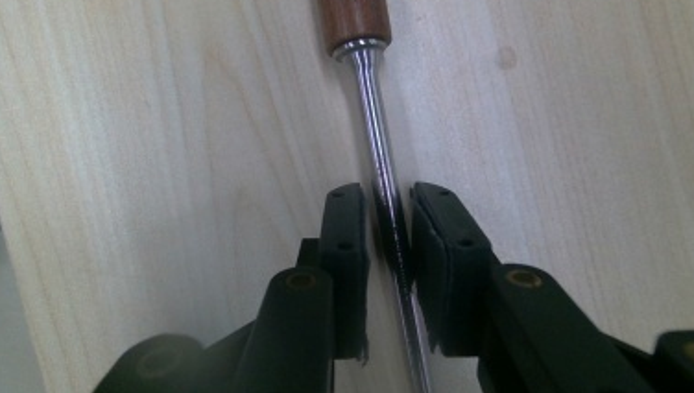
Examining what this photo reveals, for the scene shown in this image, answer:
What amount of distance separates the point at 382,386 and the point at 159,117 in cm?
10.0

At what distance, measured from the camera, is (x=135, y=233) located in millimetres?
120

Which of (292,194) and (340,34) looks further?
(292,194)

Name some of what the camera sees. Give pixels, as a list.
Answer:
- wooden-handled metal utensil [368,111]

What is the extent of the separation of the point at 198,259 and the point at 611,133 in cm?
12.1

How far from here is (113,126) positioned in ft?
0.389

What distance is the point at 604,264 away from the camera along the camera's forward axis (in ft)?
0.352

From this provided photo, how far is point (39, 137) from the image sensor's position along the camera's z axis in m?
0.119

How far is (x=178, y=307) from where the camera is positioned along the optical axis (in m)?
0.120

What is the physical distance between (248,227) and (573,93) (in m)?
0.098

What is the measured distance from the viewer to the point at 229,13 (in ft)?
0.376

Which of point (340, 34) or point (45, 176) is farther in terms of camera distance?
point (45, 176)

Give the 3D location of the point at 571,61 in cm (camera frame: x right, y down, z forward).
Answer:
(6.1, -3.6, 10.7)

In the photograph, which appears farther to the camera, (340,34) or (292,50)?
(292,50)

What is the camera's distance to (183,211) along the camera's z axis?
0.389 feet

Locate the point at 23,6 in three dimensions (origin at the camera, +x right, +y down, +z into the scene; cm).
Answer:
(-9.6, -5.6, 11.9)

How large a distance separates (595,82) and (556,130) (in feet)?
0.054

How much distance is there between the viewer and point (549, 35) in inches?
4.22
